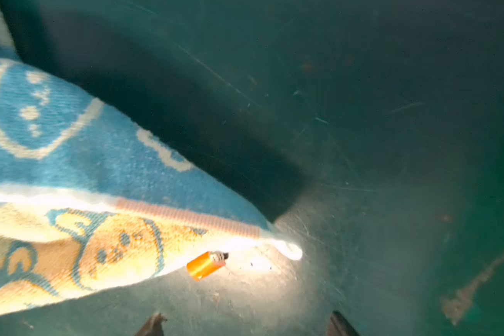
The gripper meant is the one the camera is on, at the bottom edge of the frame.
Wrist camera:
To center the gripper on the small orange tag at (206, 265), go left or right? Left
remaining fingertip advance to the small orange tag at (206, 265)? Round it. Approximately 5 cm
